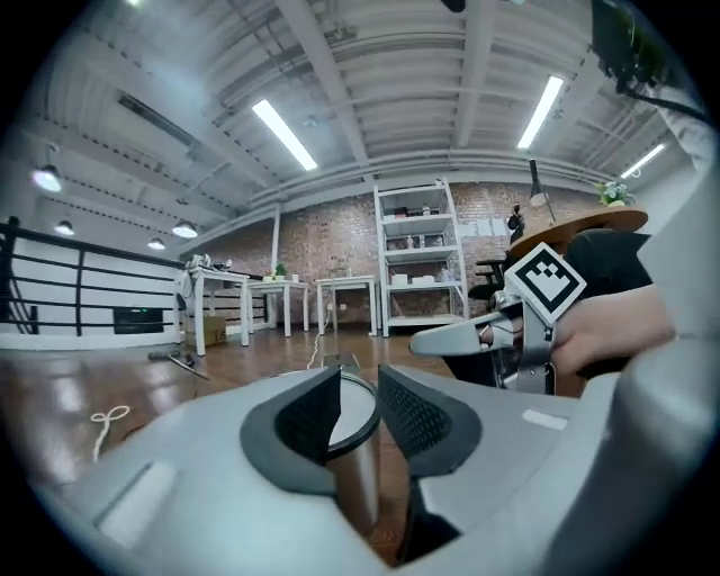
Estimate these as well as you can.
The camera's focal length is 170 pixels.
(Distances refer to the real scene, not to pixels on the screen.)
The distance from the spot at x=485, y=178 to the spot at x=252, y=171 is 4.1 metres.
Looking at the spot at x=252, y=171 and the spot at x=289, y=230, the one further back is the spot at x=289, y=230.
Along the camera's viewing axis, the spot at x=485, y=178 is 2.3 metres out.
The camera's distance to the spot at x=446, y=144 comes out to 2.2 metres.
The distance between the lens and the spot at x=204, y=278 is 1.3 metres.
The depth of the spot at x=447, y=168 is 2.5 metres.
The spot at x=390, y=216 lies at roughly 2.1 metres from the camera.
